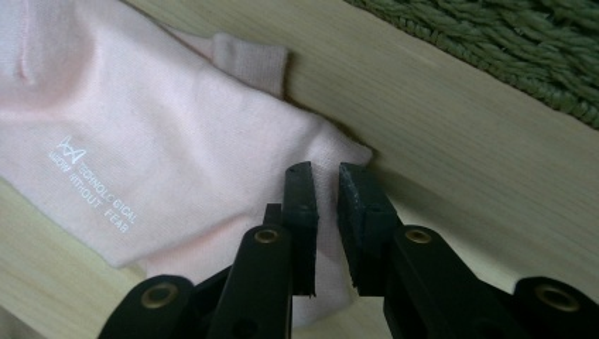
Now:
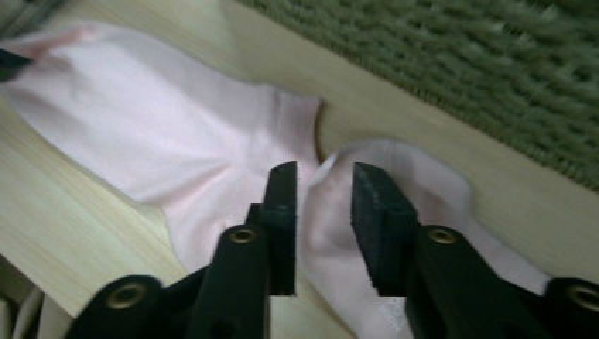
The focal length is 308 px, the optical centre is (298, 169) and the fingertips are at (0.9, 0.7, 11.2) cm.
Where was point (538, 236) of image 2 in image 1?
[546, 194]
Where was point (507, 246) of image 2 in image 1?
[509, 207]
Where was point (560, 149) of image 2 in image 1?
[581, 86]
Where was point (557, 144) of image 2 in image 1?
[578, 80]
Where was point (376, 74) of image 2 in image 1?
[353, 1]
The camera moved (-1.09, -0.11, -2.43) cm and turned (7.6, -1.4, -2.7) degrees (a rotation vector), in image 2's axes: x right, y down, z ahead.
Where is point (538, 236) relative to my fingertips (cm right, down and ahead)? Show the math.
In image 1: (546, 194)
Lens distortion: small
With the camera's turn undone = (546, 194) rotated by (-7.6, 1.4, 2.7) degrees = (562, 249)
Shift in x = 562 − 538 = 24 px
Pixels from centre = 562 − 298 = 264 px
Depth = (focal length × move right − pixels from centre × move ahead) ÷ shift = (308 × (-1.09) − 264 × (-2.43)) ÷ 24 = (-335.72 − (-641.52)) ÷ 24 = 305.8 ÷ 24 = 12.7 cm
Right of the camera = (x − centre x) × depth ÷ focal length = (538 − 298) × 12.7 ÷ 308 = 9.9 cm
Down from the camera = (y − centre y) × depth ÷ focal length = (236 − 169) × 12.7 ÷ 308 = 2.8 cm
From the fingertips = (right, down, depth) − fingertips = (9.9, 2.8, 12.7) − (0.9, 0.7, 11.2) = (9.0, 2.1, 1.5) cm
Between the fingers? no
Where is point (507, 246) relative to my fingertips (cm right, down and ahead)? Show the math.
In image 1: (509, 207)
Lens distortion: small
With the camera's turn undone = (509, 207) rotated by (-7.6, 1.4, 2.7) degrees = (523, 261)
Shift in x = 523 − 507 = 16 px
Pixels from centre = 523 − 298 = 225 px
Depth = (focal length × move right − pixels from centre × move ahead) ÷ shift = (308 × (-1.09) − 225 × (-2.43)) ÷ 16 = (-335.72 − (-546.75)) ÷ 16 = 211.03 ÷ 16 = 13.2 cm
Right of the camera = (x − centre x) × depth ÷ focal length = (507 − 298) × 13.2 ÷ 308 = 9.0 cm
Down from the camera = (y − centre y) × depth ÷ focal length = (246 − 169) × 13.2 ÷ 308 = 3.3 cm
From the fingertips = (right, down, depth) − fingertips = (9.0, 3.3, 13.2) − (0.9, 0.7, 11.2) = (8.1, 2.6, 2.0) cm
Between the fingers? no
